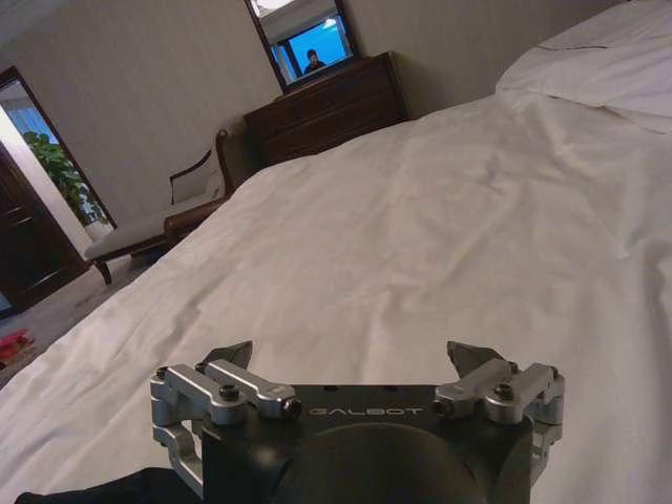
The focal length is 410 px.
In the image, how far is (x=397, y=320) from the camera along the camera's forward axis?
415 mm

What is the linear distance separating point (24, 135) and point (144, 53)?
178.6 cm

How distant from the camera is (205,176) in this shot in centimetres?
374.9

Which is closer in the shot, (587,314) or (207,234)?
(587,314)

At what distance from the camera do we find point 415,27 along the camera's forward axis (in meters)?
2.993

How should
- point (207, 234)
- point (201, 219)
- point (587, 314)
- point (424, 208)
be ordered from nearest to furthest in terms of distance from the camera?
point (587, 314) < point (424, 208) < point (207, 234) < point (201, 219)

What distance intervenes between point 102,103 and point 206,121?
1021 millimetres

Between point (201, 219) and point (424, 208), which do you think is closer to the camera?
point (424, 208)

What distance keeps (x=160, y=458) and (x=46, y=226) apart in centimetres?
507.2

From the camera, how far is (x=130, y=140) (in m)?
3.836

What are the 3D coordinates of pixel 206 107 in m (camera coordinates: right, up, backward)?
(-1.088, 1.284, -3.557)

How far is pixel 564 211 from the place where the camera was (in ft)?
1.551

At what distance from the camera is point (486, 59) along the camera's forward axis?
9.813ft

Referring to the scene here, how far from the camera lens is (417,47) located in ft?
10.001

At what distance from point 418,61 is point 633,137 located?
2.843 metres

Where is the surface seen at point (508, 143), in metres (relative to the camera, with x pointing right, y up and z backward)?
(0.316, 0.200, -0.730)

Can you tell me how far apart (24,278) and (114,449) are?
4845 millimetres

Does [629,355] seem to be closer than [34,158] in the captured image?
Yes

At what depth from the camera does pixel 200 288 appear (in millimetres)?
682

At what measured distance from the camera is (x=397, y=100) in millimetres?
2796

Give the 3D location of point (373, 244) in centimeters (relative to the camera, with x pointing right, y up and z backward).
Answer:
(6.0, 1.6, -59.3)

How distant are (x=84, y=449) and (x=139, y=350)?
17.9cm

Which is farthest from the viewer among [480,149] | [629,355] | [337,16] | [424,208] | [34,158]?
[34,158]
